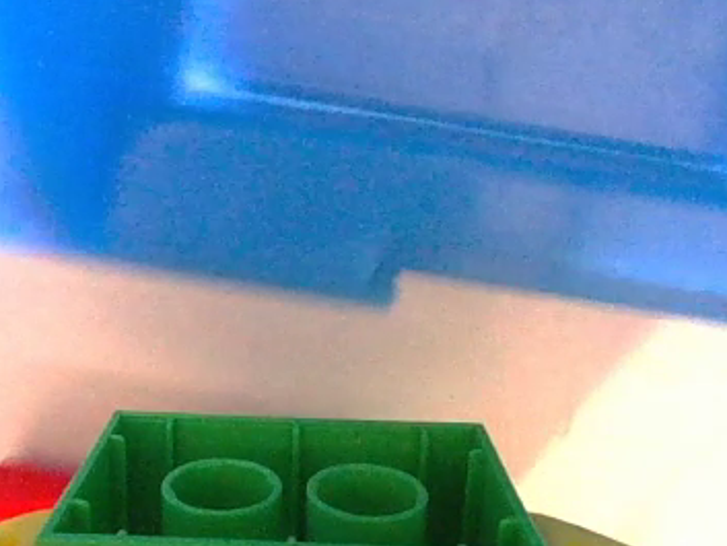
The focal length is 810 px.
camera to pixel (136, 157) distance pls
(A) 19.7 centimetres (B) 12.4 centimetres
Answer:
B
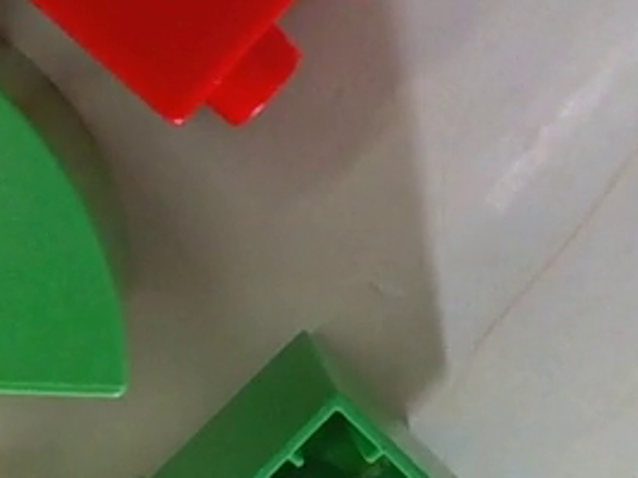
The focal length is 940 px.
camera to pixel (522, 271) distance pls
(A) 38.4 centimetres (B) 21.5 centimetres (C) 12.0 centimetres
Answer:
C
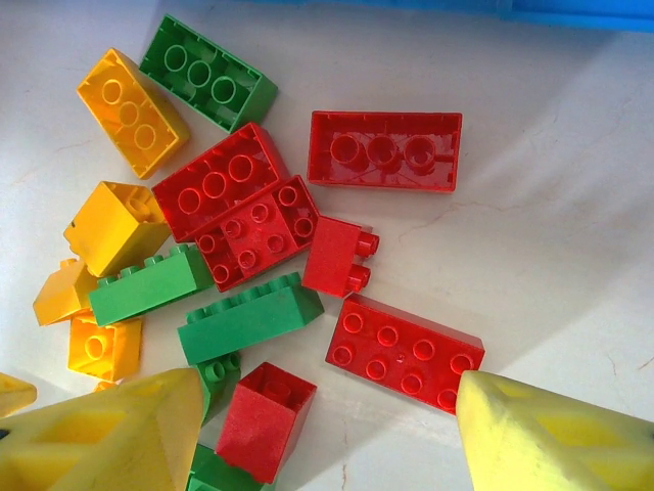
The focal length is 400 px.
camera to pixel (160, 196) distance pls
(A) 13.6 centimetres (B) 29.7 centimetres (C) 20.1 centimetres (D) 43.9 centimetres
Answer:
C
